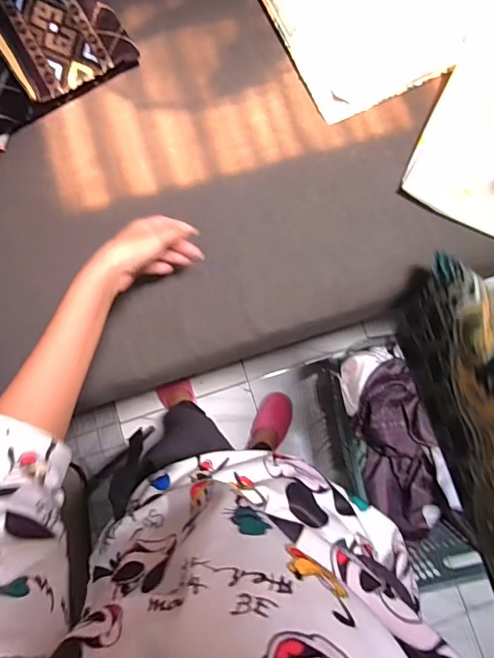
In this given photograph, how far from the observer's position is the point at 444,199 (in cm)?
60.7

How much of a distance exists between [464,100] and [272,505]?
2.068 feet

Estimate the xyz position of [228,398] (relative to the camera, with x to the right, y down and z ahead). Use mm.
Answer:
(-56, 197, 1355)

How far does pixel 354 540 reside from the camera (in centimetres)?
45.0

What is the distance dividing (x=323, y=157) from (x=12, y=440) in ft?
1.752

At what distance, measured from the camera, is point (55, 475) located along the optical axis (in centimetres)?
37.0

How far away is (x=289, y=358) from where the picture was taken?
136.4 cm

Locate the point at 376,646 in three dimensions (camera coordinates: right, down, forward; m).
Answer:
(0.063, 0.151, 0.235)

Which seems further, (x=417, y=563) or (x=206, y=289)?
(x=417, y=563)

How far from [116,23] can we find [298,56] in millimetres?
274

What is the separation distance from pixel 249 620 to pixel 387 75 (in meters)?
0.711

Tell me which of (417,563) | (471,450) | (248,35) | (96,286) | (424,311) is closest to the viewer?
(96,286)

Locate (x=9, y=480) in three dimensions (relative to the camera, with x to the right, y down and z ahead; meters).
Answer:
(-0.178, 0.110, 0.341)

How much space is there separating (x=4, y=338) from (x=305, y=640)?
527 mm

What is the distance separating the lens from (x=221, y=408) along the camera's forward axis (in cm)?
135.1

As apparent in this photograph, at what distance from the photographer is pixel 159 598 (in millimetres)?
246

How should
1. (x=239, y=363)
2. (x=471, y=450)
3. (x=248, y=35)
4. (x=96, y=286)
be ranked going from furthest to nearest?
(x=239, y=363) → (x=248, y=35) → (x=471, y=450) → (x=96, y=286)

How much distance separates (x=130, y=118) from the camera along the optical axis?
0.600m

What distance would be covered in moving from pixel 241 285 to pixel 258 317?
0.051 m

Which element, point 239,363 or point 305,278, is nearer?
point 305,278

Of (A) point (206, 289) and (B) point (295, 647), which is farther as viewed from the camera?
(A) point (206, 289)

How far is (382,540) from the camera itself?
49.5 cm

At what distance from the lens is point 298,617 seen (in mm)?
226
